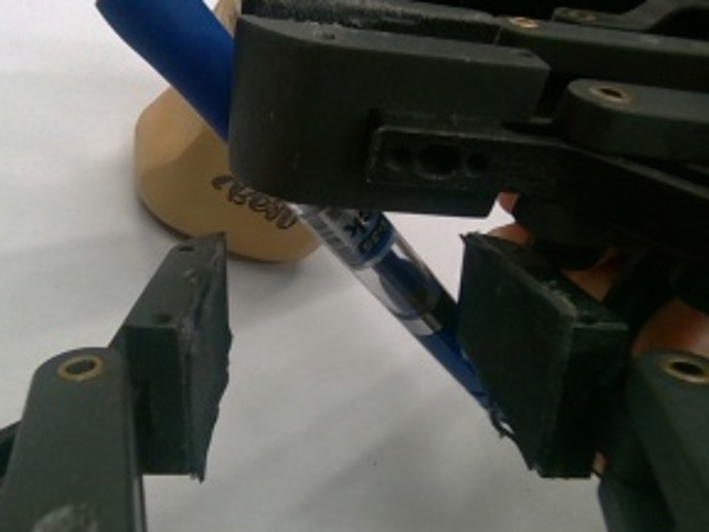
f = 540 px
deeper of point column 685, row 343 and point column 316, row 491: Point column 316, row 491.
nearest pick (point column 323, row 296, point column 345, row 87): Point column 345, row 87.
point column 112, row 316 depth: 0.156 m.
true distance point column 685, row 343 to point column 641, row 141: 0.035 m.
